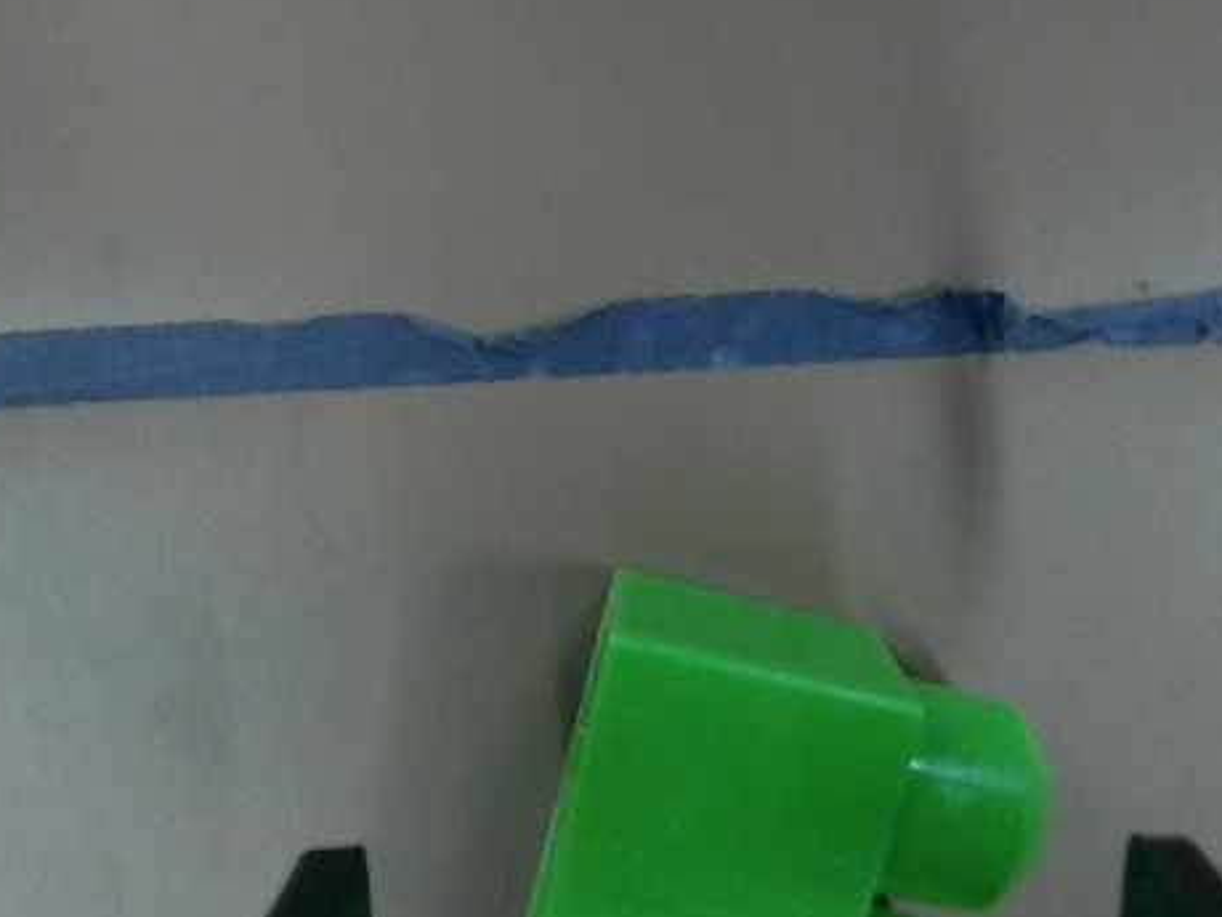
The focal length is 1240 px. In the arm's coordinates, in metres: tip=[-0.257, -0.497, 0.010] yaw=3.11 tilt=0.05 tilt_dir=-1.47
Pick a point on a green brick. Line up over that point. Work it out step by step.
Green brick: pixel (726, 849)
Going straight down, the gripper lands at: (739, 870)
Gap right in the image ≈ -0.002 m
Gap up in the image ≈ 0.010 m
Image right, in the arm's axes = (cos(yaw), sin(yaw)) = (cos(3.11), sin(3.11)) = (-1.000, 0.032)
Image up, in the arm's axes = (-sin(yaw), cos(yaw)) = (-0.032, -1.000)
Move = gap right × image right + gap up × image up = -0.002 × (-1.000, 0.032) + 0.010 × (-0.032, -1.000) = (0.002, -0.010) m
Goal = tip + move = (-0.257, -0.497) + (0.002, -0.010) = (-0.255, -0.507) m
Distance to move = √(0.002² + (-0.010)²) = 0.010 m
Already lined up (within 0.02 m)? 0.010 < 0.02, so yes
